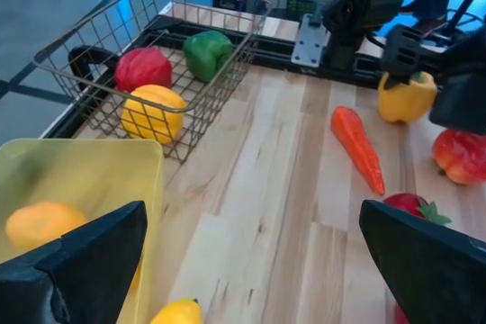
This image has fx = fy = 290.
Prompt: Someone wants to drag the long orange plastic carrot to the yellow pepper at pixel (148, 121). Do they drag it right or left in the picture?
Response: Left.

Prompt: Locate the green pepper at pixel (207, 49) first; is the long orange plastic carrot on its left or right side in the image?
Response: Right.

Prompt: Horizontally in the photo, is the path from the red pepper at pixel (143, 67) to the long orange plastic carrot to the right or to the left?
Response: Right.

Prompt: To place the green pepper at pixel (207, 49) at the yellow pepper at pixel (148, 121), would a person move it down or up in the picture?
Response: Down.

